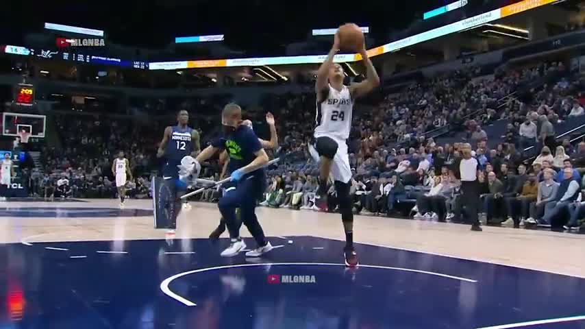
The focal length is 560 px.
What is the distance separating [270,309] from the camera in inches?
122

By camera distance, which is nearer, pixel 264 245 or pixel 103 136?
pixel 264 245

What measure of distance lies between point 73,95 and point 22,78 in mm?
3811

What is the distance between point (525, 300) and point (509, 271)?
4.00 ft

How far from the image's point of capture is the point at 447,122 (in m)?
18.6

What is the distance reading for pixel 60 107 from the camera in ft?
117

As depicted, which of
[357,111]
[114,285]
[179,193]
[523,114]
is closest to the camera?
[114,285]

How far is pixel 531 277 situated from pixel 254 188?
8.03ft

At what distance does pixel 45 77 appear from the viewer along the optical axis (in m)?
37.6

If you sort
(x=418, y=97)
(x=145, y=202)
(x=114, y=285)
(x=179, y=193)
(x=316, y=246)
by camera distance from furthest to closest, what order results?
(x=418, y=97)
(x=145, y=202)
(x=179, y=193)
(x=316, y=246)
(x=114, y=285)

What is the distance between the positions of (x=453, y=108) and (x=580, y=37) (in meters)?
5.11

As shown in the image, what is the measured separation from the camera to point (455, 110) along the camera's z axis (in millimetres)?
19484

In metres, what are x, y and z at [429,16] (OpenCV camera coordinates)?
(6.18, -6.67, 25.28)

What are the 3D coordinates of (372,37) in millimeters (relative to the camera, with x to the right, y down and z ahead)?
(4435, -7002, 30812)

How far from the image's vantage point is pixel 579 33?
1981 centimetres

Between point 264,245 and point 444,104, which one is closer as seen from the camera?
point 264,245

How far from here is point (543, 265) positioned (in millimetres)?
5066

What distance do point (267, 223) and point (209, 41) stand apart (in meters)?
29.6

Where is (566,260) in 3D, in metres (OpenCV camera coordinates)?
(2.69, 0.94, 5.48)

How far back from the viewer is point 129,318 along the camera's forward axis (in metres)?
2.82

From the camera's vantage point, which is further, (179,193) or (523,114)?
(523,114)

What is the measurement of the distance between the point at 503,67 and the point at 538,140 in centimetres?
1151

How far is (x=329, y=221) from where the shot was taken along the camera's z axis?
417 inches
